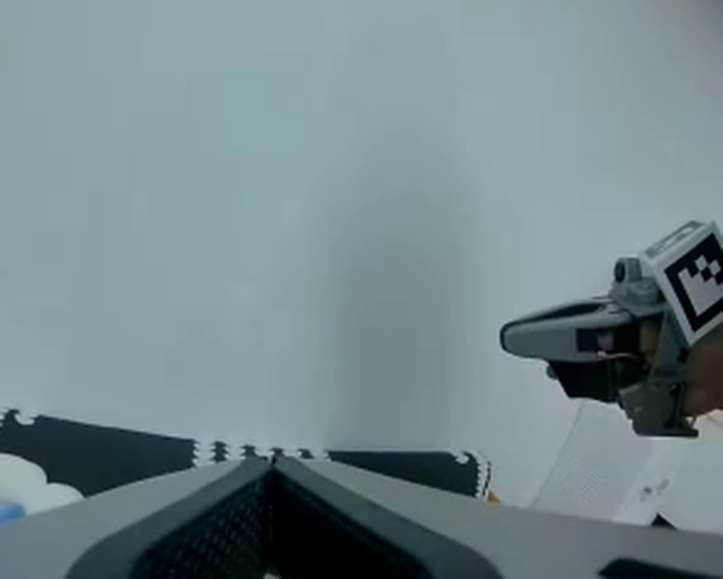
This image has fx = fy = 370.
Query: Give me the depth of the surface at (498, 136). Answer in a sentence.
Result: As far as I can tell, the surface at (498, 136) is 0.870 metres from the camera.
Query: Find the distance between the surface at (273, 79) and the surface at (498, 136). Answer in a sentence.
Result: Taking depth into account, the surface at (273, 79) and the surface at (498, 136) are 0.545 metres apart.
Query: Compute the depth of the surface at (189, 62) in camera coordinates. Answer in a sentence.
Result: Relative to the camera, the surface at (189, 62) sits at a depth of 0.588 metres.
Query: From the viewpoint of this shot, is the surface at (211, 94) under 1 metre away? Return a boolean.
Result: True
